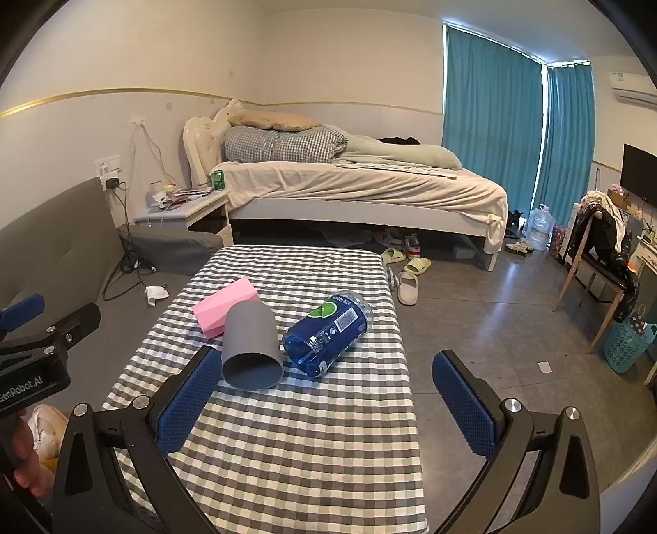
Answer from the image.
<question>What is the depth value of point (283, 231)?</question>
<answer>6.1 feet.</answer>
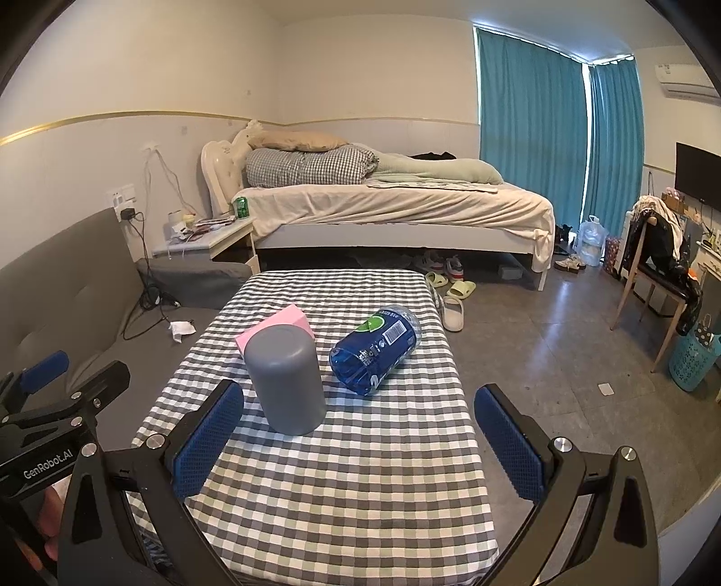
<question>What is the depth value of point (367, 226)?</question>
<answer>4.9 feet.</answer>
